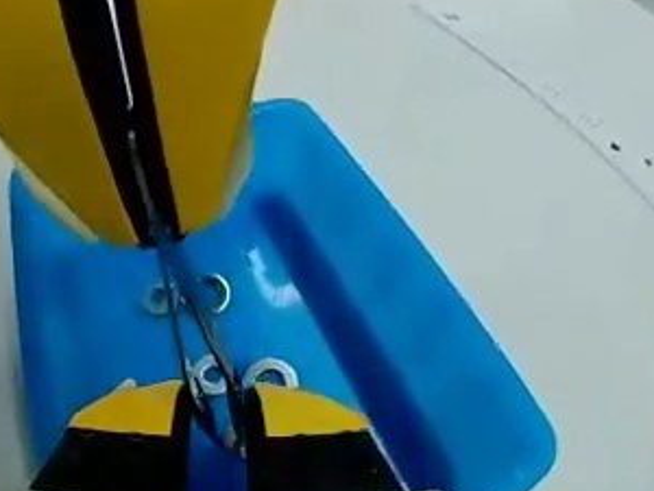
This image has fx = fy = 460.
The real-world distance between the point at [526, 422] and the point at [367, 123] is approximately 20.0 cm.
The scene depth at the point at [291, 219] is 20.3 cm.
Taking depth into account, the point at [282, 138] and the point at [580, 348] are 16.7 cm apart.
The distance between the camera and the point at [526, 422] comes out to 11.2 cm.
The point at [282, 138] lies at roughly 18.8 cm from the camera.
